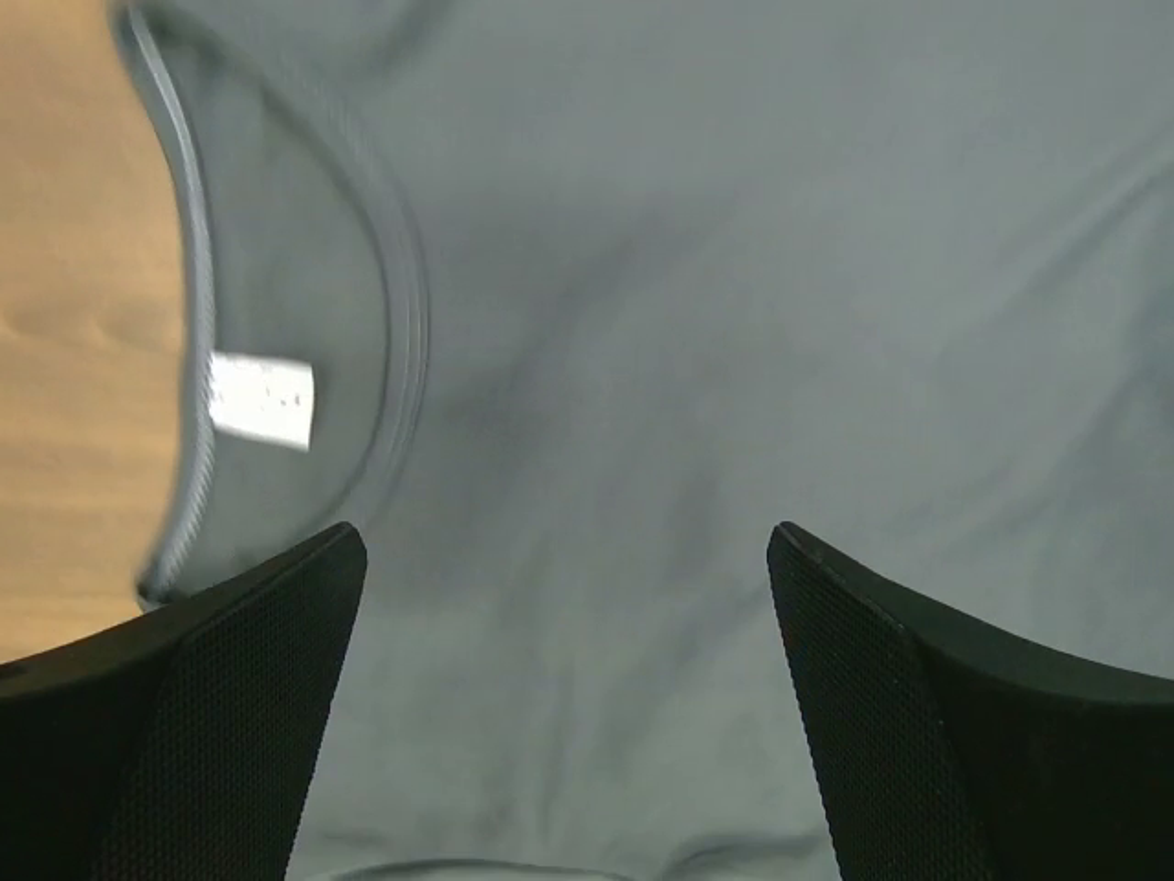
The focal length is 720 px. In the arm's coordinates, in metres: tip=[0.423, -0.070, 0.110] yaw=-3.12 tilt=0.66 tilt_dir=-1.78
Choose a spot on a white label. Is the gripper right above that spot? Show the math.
White label: at (263, 395)
Spot straight below the gripper: (524, 442)
Offset right in the image ≈ -0.080 m
Offset up in the image ≈ 0.019 m
Image right, in the arm's axes = (cos(yaw), sin(yaw)) = (cos(-3.12), sin(-3.12)) = (-1.000, -0.022)
Image up, in the arm's axes = (-sin(yaw), cos(yaw)) = (0.022, -1.000)
Move = offset right * image right + offset up * image up = -0.080 * (-1.000, -0.022) + 0.019 * (0.022, -1.000) = (0.080, -0.017) m
Goal = tip + move = (0.423, -0.070) + (0.080, -0.017) = (0.503, -0.087) m
Distance to move = sqrt(0.080^2 + (-0.017)^2) = 0.082 m
Lined up (within 0.02 m)? 0.082 >= 0.02, so no
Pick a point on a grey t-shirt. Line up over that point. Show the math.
Grey t-shirt: at (756, 265)
Spot straight below the gripper: (524, 442)
Offset right in the image ≈ 0.077 m
Offset up in the image ≈ 0.056 m
Image right, in the arm's axes = (cos(yaw), sin(yaw)) = (cos(-3.12), sin(-3.12)) = (-1.000, -0.022)
Image up, in the arm's axes = (-sin(yaw), cos(yaw)) = (0.022, -1.000)
Move = offset right * image right + offset up * image up = 0.077 * (-1.000, -0.022) + 0.056 * (0.022, -1.000) = (-0.076, -0.058) m
Goal = tip + move = (0.423, -0.070) + (-0.076, -0.058) = (0.347, -0.128) m
Distance to move = sqrt((-0.076)^2 + (-0.058)^2) = 0.096 m
Lined up before the move (within 0.02 m)? 0.096 >= 0.02, so no
